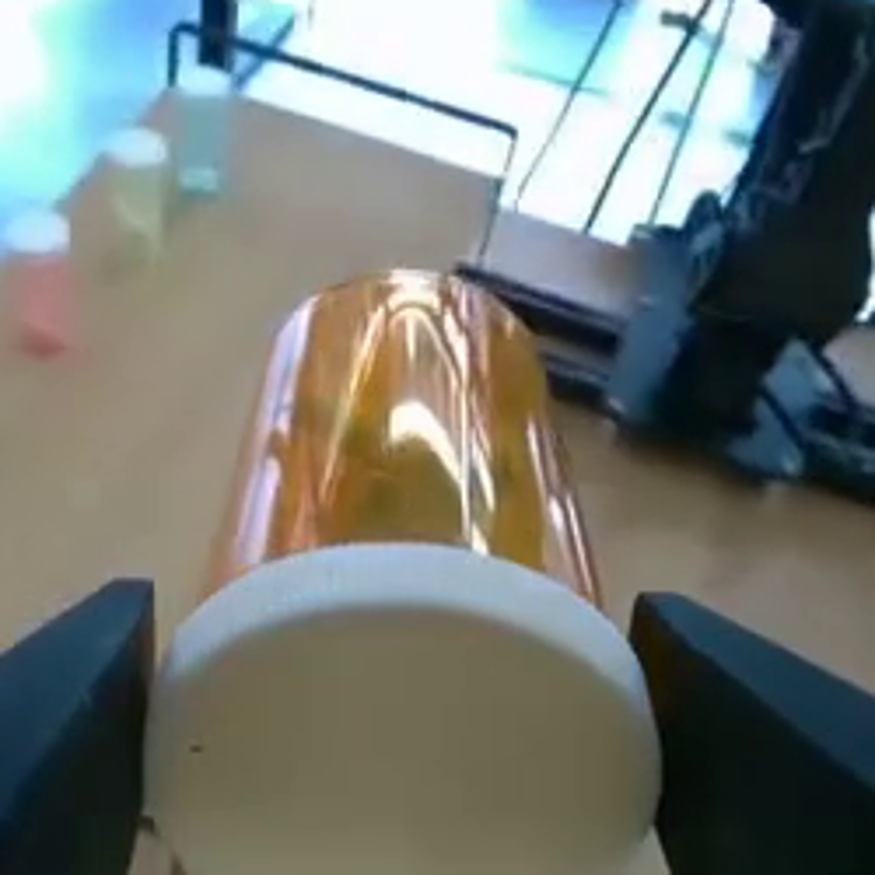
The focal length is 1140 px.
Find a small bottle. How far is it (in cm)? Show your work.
Pixel: (40, 278)
Opposite edges: (33, 211), (45, 354)
Size in pixels = √((45 − 33)² + (354 − 211)²) = 144 px
Physical size ≈ 6.5 cm
Depth = focal length × physical size / size in pixels = 1140 × 6.5 / 144 = 51.5 cm
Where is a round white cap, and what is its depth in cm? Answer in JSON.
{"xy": [400, 722], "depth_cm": 9.8}
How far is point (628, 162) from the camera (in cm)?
229.6
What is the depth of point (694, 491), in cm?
69.6
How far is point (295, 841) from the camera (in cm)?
10.5
